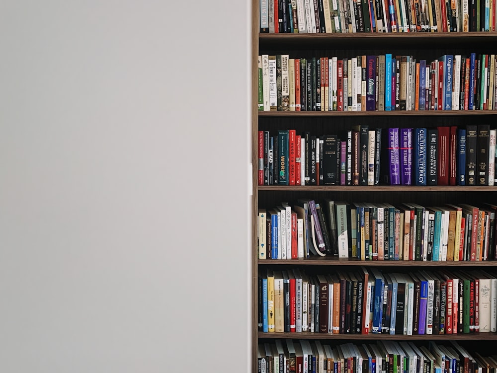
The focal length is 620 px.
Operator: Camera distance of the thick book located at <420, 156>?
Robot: About 236.0 cm.
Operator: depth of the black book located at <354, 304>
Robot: The black book located at <354, 304> sits about 241.5 cm away.
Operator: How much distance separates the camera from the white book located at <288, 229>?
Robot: Maybe 240.7 cm.
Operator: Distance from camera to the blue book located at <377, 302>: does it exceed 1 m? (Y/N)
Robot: Y
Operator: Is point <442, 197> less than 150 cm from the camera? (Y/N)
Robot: N
